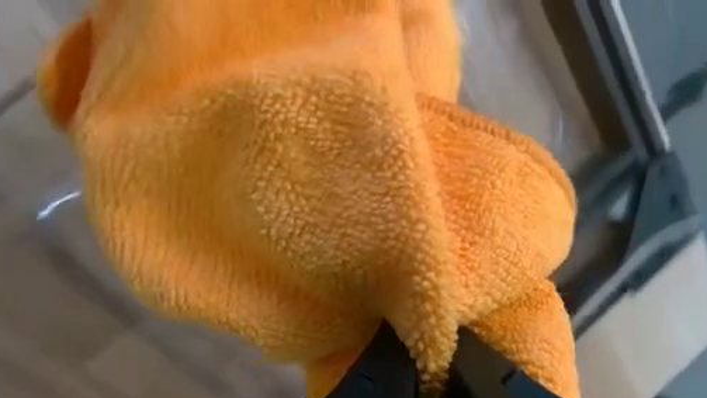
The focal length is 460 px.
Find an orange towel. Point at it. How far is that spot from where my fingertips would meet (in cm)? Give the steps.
Where the fingertips would meet: at (426, 332), depth ≈ 10.9 cm
Orange towel: at (315, 204), depth ≈ 9.1 cm
Ahead = object depth - fingertip depth = 9.1 - 10.9 = -1.8 cm
Right of the fingertips ≈ -2.4 cm
Down from the fingertips ≈ -2.8 cm
Total distance = √(ahead² + right² + down²) = √((-1.8)² + (-2.4)² + (-2.8)²) = 4.1 cm
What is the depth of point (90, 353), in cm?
19.6
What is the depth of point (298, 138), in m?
0.092
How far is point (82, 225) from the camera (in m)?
0.183
